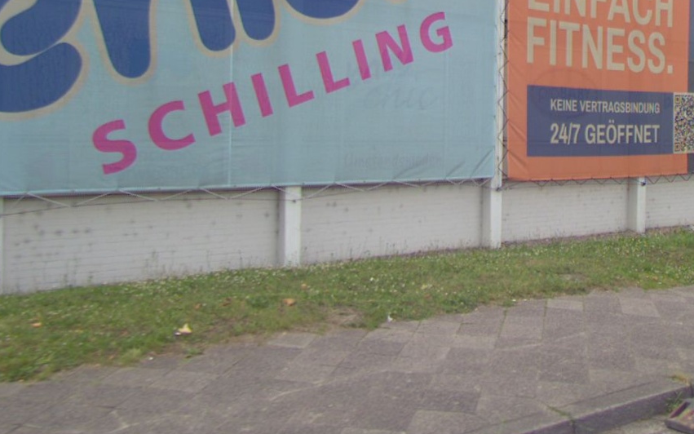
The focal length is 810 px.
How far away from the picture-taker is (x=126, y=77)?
10.3m

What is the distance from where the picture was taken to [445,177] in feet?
42.3

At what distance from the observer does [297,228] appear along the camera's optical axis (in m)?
11.8

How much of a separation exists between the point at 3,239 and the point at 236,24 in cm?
377

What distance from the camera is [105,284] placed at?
10.7 meters

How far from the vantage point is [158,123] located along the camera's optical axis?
416 inches

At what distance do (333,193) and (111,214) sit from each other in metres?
3.17

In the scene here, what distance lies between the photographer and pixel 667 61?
15304 mm

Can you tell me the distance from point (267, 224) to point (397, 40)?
329 cm

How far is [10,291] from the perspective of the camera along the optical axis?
1025 cm

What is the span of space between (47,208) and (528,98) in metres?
7.63

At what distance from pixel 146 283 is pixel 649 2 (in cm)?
1046

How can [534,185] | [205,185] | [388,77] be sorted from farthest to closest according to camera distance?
[534,185] → [388,77] → [205,185]

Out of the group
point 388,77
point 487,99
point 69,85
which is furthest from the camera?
point 487,99

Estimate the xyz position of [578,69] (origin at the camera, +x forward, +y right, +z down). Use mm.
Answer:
(14117, 4188, -2543)

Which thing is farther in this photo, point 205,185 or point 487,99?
point 487,99

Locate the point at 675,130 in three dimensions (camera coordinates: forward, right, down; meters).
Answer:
(15.60, 6.65, -1.65)

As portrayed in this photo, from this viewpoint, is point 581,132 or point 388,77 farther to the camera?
point 581,132

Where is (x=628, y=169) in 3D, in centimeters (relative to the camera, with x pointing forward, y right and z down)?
(1501, 540, -86)

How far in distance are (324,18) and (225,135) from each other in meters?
2.16

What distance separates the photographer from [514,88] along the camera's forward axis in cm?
1343

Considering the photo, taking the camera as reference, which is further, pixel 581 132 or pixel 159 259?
pixel 581 132

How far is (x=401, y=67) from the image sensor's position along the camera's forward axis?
12.3 metres
